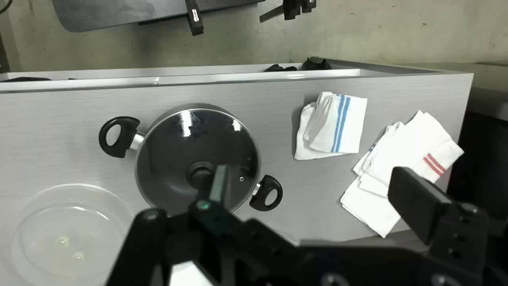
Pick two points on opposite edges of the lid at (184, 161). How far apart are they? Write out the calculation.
True span: about 24.0 cm
Endpoints: (136, 165), (258, 156)
Span in pixels = sqrt((258 - 136)^2 + (165 - 156)^2) = 122 px
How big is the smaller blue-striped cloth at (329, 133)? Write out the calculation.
True span: about 16.2 cm
Endpoints: (326, 156), (336, 94)
Span in pixels = sqrt((336 - 326)^2 + (156 - 94)^2) = 63 px
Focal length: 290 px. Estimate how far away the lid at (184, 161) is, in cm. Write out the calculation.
Distance = focal length * true span / span in pixels = 290 * 24.0 / 122 = 57.0 cm
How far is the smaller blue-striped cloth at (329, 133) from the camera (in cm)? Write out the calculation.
Distance = focal length * true span / span in pixels = 290 * 16.2 / 63 = 74.6 cm
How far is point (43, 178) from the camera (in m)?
0.633
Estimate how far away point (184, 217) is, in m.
0.116
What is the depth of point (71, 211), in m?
0.609
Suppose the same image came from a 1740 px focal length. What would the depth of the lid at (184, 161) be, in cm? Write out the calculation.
Distance = focal length * true span / span in pixels = 1740 * 24.0 / 122 = 342.3 cm
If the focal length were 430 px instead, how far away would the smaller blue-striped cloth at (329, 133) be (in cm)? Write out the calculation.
Distance = focal length * true span / span in pixels = 430 * 16.2 / 63 = 110.6 cm
